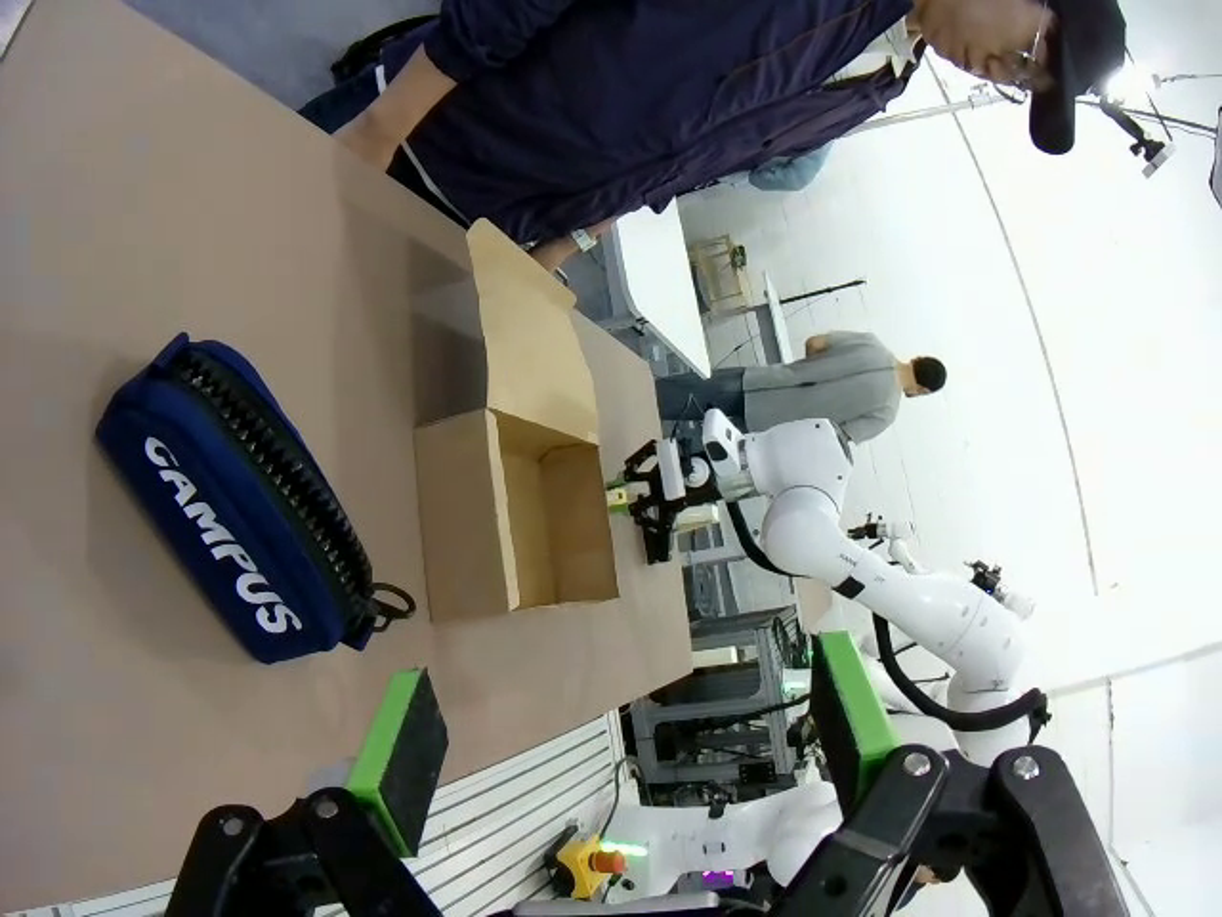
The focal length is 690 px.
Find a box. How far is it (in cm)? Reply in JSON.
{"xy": [545, 526], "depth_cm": 82.9}
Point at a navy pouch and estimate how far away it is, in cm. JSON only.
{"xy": [226, 478], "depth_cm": 32.5}
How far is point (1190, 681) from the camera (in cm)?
303.8
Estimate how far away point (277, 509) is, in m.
0.346
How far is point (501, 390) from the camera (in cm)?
62.1
